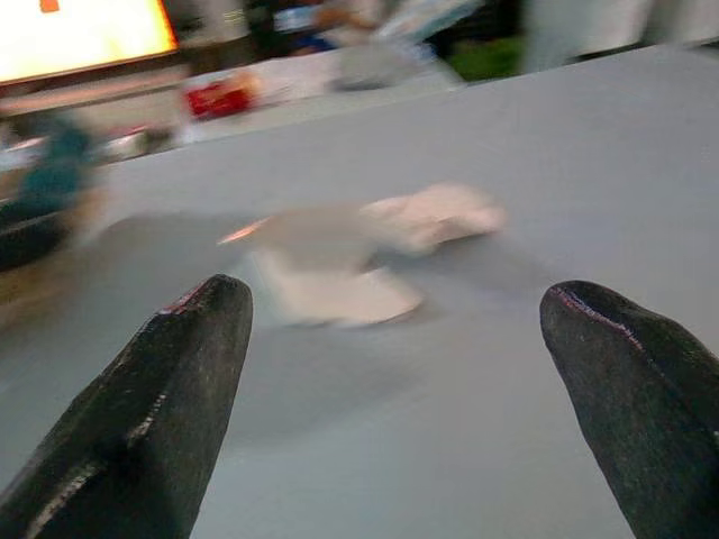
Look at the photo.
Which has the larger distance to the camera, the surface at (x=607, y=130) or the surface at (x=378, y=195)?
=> surface at (x=607, y=130)
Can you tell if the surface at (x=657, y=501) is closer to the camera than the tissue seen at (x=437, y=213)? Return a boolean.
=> True
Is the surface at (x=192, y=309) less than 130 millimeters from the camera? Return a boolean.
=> True
